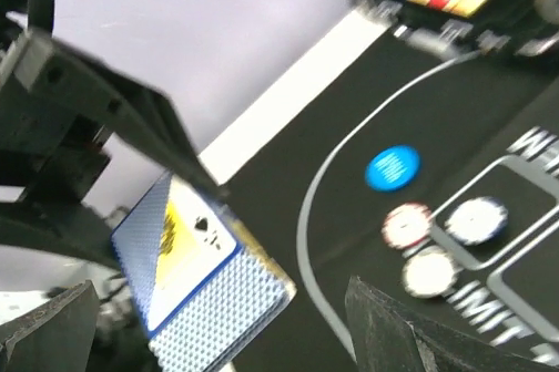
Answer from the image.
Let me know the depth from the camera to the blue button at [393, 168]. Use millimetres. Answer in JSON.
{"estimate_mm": 454}
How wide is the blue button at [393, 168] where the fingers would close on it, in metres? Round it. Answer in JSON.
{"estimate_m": 0.06}
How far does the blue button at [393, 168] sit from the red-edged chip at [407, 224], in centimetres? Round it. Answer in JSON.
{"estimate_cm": 7}
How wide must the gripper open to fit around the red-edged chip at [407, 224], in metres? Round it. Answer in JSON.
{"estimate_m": 0.05}
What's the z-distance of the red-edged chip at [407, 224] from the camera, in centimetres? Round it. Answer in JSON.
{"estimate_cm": 42}
